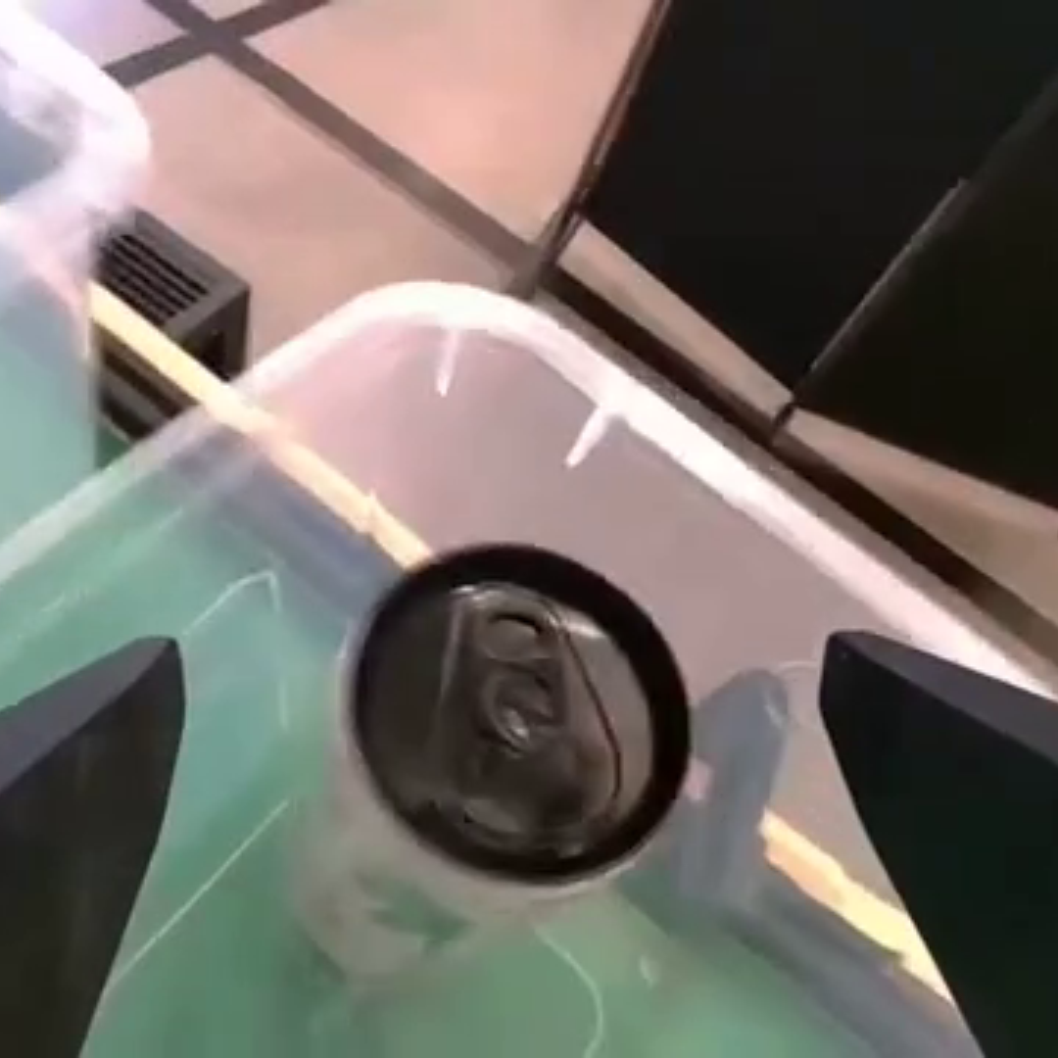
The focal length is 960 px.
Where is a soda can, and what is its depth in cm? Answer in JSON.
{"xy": [509, 747], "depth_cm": 15.2}
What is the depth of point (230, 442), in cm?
17.9
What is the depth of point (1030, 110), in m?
1.10
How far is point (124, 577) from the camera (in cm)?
31.6
